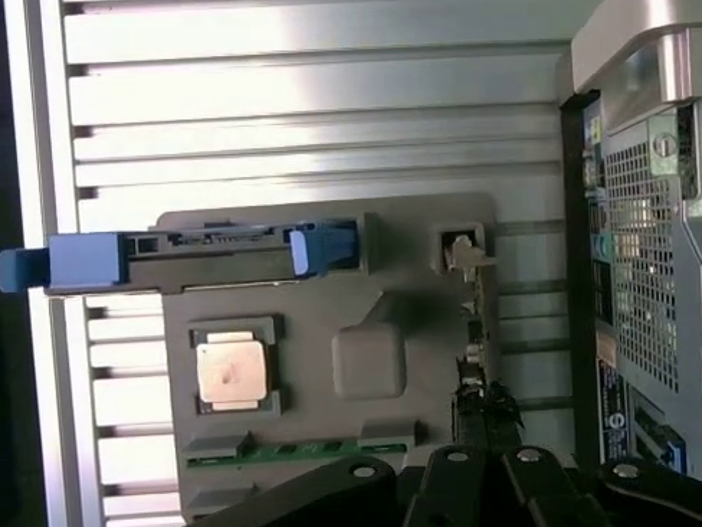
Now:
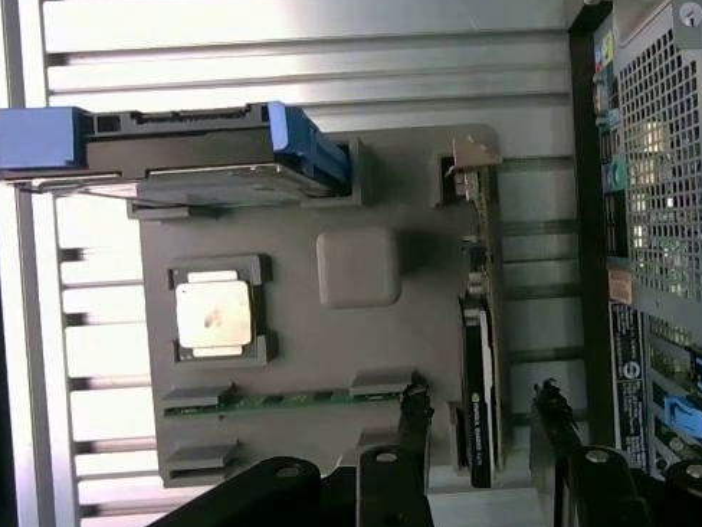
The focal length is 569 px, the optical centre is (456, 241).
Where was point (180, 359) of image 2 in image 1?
[201, 412]
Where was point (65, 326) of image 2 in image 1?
[93, 379]
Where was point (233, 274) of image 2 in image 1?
[249, 334]
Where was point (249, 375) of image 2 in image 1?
[264, 425]
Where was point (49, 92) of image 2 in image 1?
[75, 162]
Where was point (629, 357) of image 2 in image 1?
[614, 409]
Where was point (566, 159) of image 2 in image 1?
[557, 222]
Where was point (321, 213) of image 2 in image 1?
[331, 280]
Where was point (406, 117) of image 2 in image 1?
[409, 185]
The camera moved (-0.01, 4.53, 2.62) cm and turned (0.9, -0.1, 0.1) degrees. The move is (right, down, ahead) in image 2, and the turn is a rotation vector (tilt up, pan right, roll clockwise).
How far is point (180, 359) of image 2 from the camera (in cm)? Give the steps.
In image 1: (201, 412)
Lens distortion: small
With the camera's turn undone = (201, 412) rotated by (-0.9, 0.1, -0.1) degrees = (201, 422)
Parallax in y = 422 - 359 = 63 px
Pixels from centre = 422 - 241 = 181 px
Depth = (focal length · move down - pixels from centre · move ahead) / parallax = (569 · 4.53 - 181 · 2.62) / 63 = (2577.57 - 474.22) / 63 = 2103.35 / 63 = 33.4 cm
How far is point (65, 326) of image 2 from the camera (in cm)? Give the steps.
In image 1: (93, 379)
Lens distortion: small
With the camera's turn undone = (93, 379) rotated by (-0.9, 0.1, -0.1) degrees = (93, 389)
Parallax in y = 389 - 326 = 63 px
Pixels from centre = 389 - 241 = 148 px
Depth = (focal length · move down - pixels from centre · move ahead) / parallax = (569 · 4.53 - 148 · 2.62) / 63 = (2577.57 - 387.76) / 63 = 2189.81 / 63 = 34.8 cm
